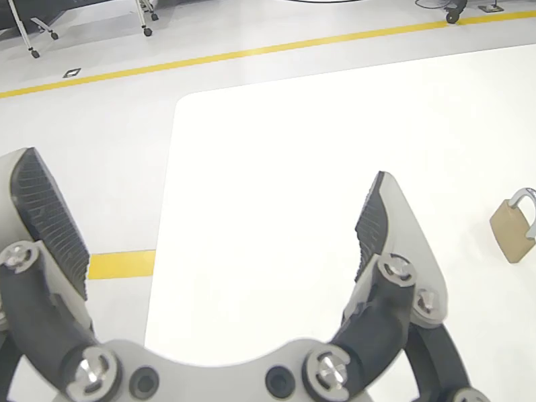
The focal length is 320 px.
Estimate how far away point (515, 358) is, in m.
0.217
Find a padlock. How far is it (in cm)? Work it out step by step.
Location: (515, 227)
Opposite edges: (499, 206), (535, 237)
Size in the image = sqrt((535 - 499)^2 + (237 - 206)^2) = 48 px
True size: about 3.8 cm
Depth = focal length * true size / size in the image = 320 * 3.8 / 48 = 25.3 cm
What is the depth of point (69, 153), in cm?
168.9
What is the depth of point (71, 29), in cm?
315.2
